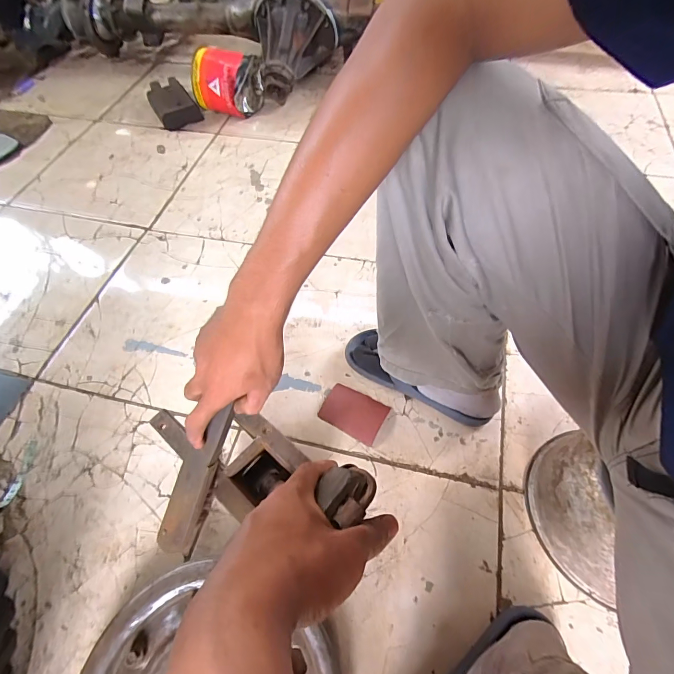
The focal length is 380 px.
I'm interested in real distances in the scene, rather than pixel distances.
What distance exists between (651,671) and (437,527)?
323 mm

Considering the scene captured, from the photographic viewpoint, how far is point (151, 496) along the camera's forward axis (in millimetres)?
563

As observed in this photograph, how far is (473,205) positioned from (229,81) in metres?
1.00

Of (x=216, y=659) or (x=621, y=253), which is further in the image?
(x=621, y=253)

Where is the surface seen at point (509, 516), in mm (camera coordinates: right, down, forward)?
(241, 251, 527)

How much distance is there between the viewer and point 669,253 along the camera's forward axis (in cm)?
29.2

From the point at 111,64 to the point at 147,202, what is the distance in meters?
0.74

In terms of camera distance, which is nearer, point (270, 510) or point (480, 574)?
point (270, 510)

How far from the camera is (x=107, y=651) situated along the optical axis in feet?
1.42

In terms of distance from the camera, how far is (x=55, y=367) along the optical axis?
2.230 ft

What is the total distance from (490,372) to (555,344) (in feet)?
0.45

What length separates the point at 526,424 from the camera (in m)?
0.59

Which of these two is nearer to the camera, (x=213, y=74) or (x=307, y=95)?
(x=213, y=74)

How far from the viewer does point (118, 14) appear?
1.08m

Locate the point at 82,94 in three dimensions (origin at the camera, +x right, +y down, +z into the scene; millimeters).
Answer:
(-795, -759, 1180)

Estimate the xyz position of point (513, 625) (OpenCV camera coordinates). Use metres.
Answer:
(0.203, 0.332, 0.434)

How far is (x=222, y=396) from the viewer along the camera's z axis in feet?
1.09

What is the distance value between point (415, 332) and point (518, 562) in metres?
0.34

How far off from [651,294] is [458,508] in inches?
14.59

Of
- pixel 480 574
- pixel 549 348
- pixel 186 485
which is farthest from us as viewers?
pixel 480 574

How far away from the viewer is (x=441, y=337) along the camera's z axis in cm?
42.0

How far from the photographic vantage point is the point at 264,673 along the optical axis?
0.13m

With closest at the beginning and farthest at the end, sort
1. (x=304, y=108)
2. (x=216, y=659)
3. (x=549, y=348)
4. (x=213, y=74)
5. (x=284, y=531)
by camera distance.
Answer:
(x=216, y=659)
(x=284, y=531)
(x=549, y=348)
(x=213, y=74)
(x=304, y=108)
